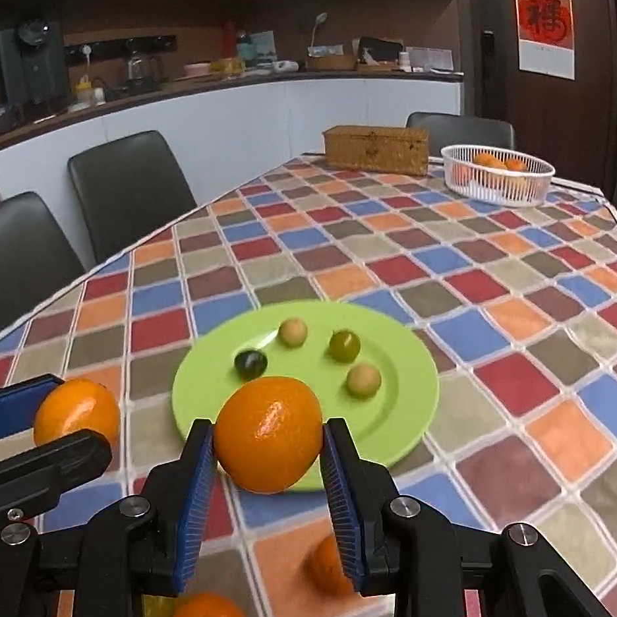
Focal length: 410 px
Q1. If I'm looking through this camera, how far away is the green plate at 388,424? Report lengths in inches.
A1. 11.2 inches

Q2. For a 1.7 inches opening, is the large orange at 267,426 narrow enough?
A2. Yep

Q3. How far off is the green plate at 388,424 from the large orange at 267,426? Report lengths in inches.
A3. 8.0 inches

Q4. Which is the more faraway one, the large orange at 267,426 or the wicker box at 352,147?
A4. The wicker box

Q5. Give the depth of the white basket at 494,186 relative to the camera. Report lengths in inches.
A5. 27.0 inches

